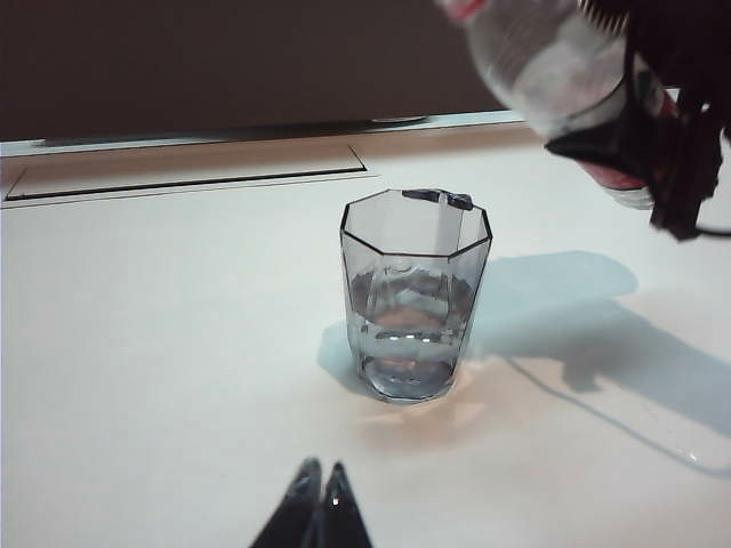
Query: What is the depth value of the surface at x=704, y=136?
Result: Around 24.0cm.
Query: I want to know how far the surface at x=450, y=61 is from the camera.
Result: Around 68.2cm.
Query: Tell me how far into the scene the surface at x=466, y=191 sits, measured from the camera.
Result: Around 56.4cm.
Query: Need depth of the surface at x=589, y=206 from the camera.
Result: Around 53.5cm.
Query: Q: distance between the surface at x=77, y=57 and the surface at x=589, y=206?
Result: Around 57.7cm.
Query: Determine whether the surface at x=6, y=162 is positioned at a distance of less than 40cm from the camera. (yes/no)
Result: No.
